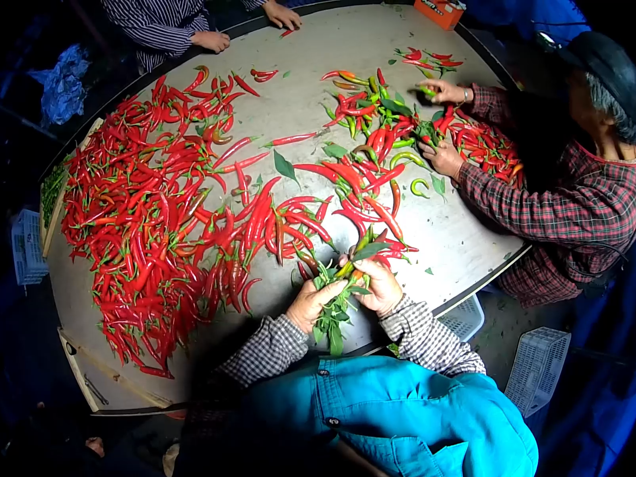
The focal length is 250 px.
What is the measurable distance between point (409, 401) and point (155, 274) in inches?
23.59

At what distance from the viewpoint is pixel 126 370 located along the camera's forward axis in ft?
1.723

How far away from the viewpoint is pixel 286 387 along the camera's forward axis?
0.265m

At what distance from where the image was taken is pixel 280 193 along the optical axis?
0.604 metres

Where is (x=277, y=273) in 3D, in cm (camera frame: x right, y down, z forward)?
(-9.7, 8.4, 57.9)

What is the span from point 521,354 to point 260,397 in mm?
1977

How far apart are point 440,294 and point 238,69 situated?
0.926 m

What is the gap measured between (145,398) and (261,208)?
2.321 feet

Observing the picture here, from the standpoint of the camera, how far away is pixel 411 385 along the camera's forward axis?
0.231 m

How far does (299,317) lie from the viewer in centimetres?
38.2

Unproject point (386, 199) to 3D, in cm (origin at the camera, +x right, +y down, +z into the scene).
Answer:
(17.2, -9.6, 59.2)

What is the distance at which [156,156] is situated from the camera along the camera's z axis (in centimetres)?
62.0

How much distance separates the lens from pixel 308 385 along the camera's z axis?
0.260m

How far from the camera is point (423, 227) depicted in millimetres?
585

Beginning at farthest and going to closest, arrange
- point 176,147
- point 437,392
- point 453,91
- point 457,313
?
1. point 457,313
2. point 176,147
3. point 453,91
4. point 437,392

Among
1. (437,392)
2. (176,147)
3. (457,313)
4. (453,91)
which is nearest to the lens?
(437,392)

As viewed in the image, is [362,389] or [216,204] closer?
[362,389]

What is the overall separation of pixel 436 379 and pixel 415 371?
31 mm

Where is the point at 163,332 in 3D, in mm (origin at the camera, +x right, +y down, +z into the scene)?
(-421, 256, 536)

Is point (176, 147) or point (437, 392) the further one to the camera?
point (176, 147)

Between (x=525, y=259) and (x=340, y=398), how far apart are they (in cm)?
72.1

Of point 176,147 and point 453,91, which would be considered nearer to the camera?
point 453,91

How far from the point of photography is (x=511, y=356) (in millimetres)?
1232
